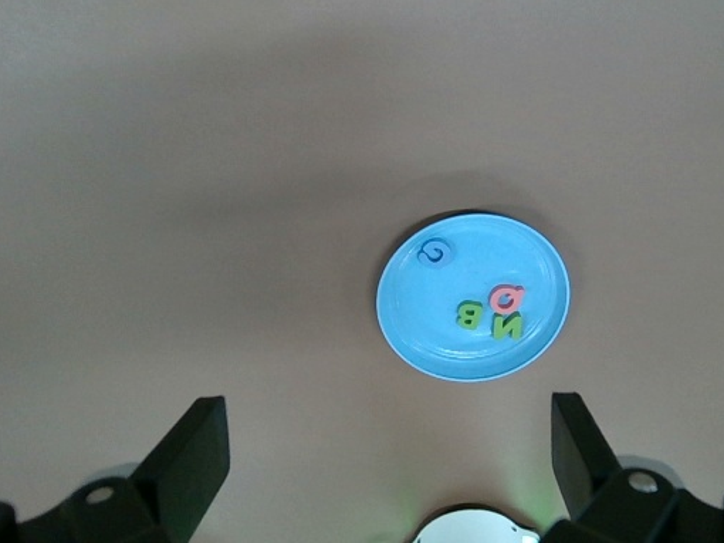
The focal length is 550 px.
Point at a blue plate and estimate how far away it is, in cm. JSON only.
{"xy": [474, 290], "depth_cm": 58.0}
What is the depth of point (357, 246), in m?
0.560
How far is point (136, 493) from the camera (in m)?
0.104
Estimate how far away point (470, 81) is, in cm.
50.3
